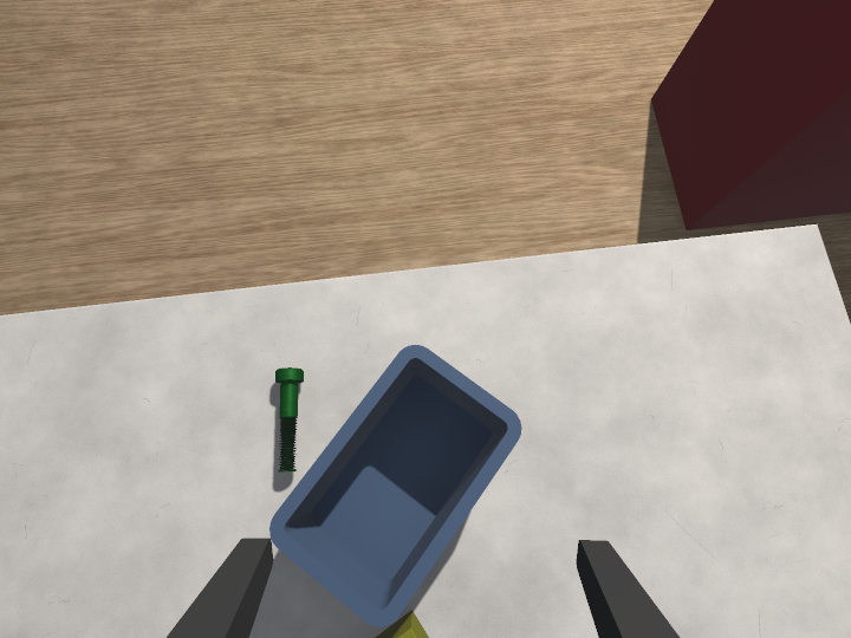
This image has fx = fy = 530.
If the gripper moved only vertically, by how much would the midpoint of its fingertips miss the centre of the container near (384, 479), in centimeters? 1.8 cm.
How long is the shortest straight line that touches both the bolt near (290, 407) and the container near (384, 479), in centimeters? 1.6 cm.
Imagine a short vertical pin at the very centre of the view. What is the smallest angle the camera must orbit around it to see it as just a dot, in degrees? 15 degrees.
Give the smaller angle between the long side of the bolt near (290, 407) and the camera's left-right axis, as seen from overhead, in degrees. 88 degrees.
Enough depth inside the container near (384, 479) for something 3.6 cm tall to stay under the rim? Yep.
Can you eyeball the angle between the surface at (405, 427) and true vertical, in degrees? 90 degrees.
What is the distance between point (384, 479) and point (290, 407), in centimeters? 7.7 cm.
